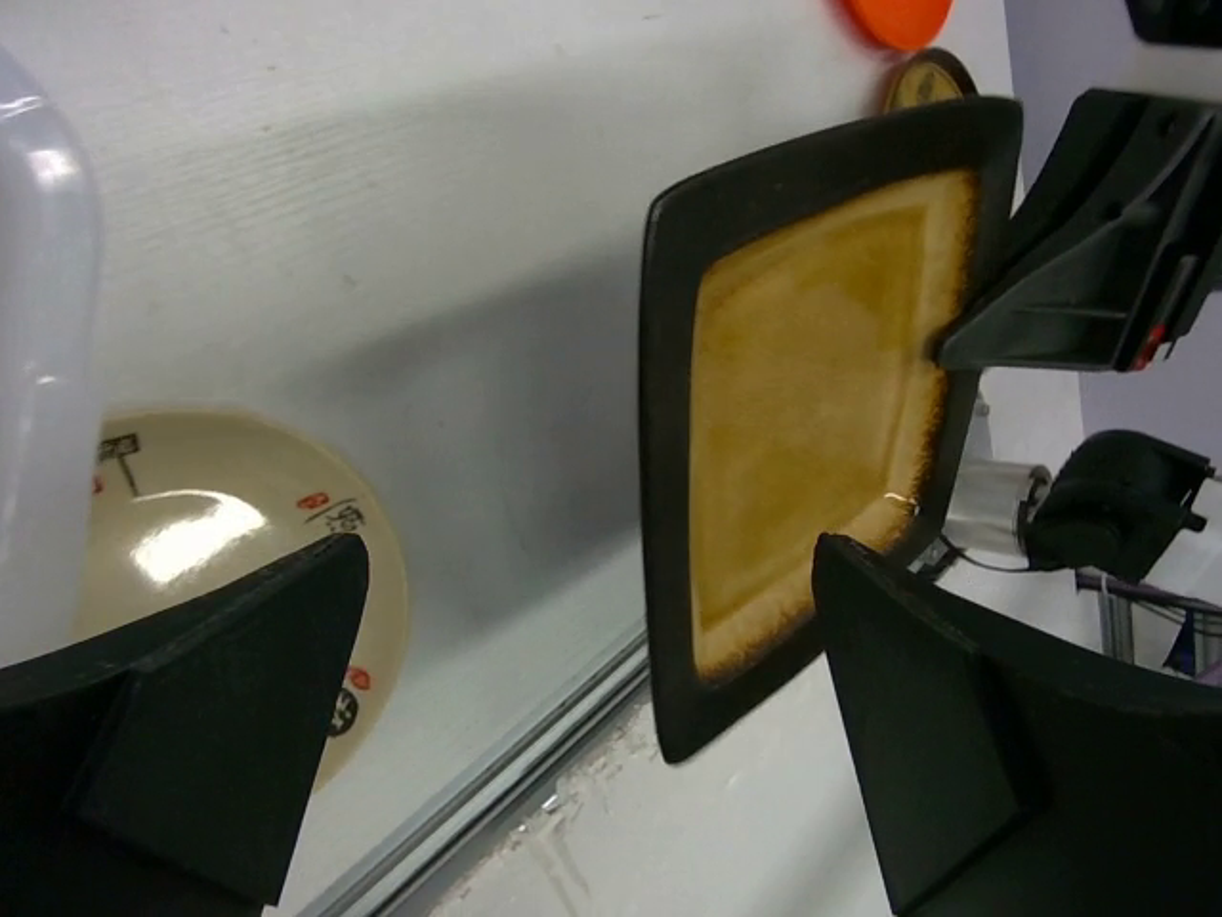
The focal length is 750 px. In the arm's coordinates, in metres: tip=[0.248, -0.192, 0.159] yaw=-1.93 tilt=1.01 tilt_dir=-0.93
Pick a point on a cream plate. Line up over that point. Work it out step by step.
Cream plate: at (205, 495)
Spot straight below the gripper: (322, 488)
Error right in the picture ~ -0.037 m
Error up in the picture ~ 0.000 m
Picture right, in the arm's axes = (cos(yaw), sin(yaw)) = (cos(-1.93), sin(-1.93)) = (-0.352, -0.936)
Picture up, in the arm's axes = (-sin(yaw), cos(yaw)) = (0.936, -0.352)
Move = error right * picture right + error up * picture up = -0.037 * (-0.352, -0.936) + 0.000 * (0.936, -0.352) = (0.013, 0.035) m
New position = tip + move = (0.248, -0.192) + (0.013, 0.035) = (0.261, -0.157) m
Distance to move = sqrt(0.013**2 + 0.035**2) = 0.037 m
Lined up already (within 0.02 m)? 0.037 >= 0.02, so no
